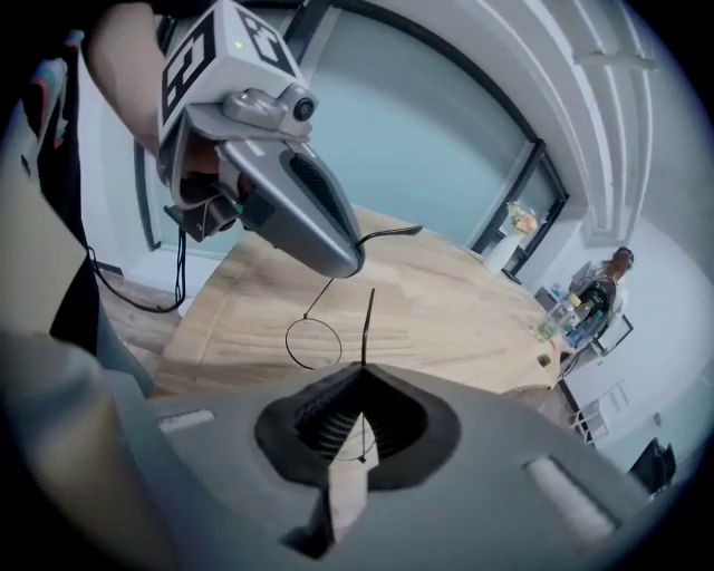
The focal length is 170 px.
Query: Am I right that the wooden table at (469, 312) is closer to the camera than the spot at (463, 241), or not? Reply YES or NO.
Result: YES
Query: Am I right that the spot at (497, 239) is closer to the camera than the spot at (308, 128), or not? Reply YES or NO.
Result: NO
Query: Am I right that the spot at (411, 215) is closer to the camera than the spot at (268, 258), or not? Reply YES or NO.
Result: NO
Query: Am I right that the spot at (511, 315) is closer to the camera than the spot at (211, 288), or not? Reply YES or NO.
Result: NO
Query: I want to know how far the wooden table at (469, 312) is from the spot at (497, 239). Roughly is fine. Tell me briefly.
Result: ~138cm
